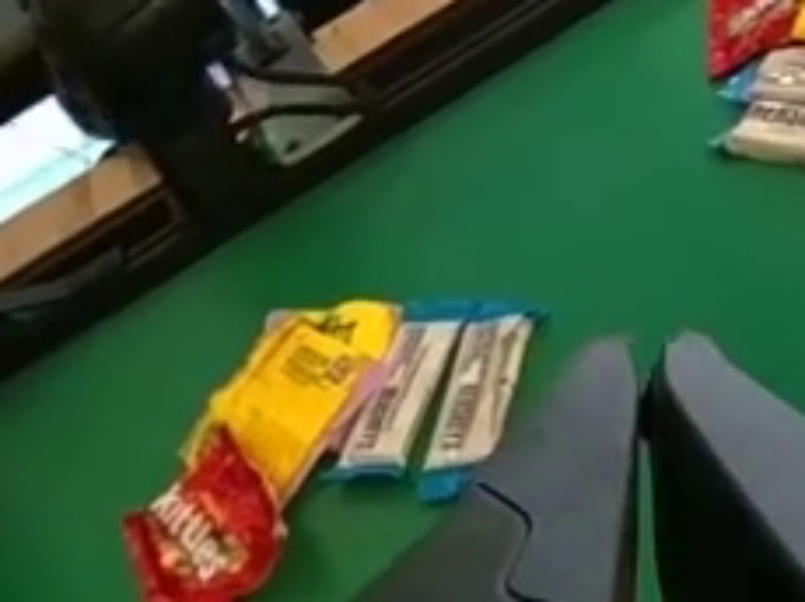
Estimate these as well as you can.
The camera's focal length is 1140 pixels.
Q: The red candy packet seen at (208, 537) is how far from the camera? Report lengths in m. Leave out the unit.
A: 0.434
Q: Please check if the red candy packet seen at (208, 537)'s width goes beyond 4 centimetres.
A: Yes.
